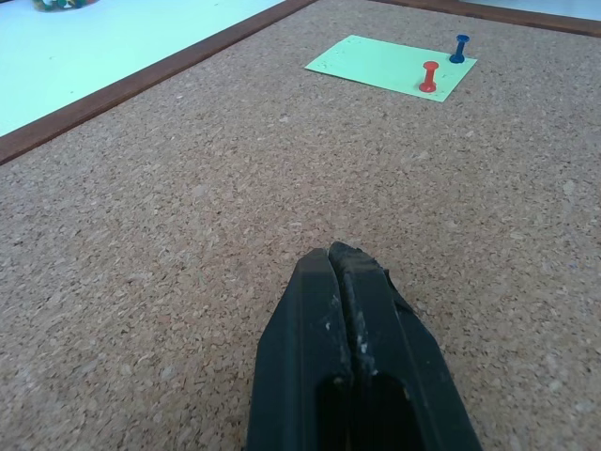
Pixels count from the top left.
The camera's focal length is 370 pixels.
Camera distance of point (181, 92)? Roughly is fine.
Approximately 19 cm
The red pin at (429, 77) from point (400, 21), distance? Roughly is fine.
Approximately 9 cm
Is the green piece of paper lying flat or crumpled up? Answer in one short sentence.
The green paper is lying flat on the cork surface.
Need depth of point (274, 84) from the camera. Roughly is fine.
Approximately 19 cm
Work out how far the red pin at (429, 77) is from the camera's viewpoint. Roughly is fine.
Approximately 17 cm
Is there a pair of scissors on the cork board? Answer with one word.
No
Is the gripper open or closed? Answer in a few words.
The gripper is closed.
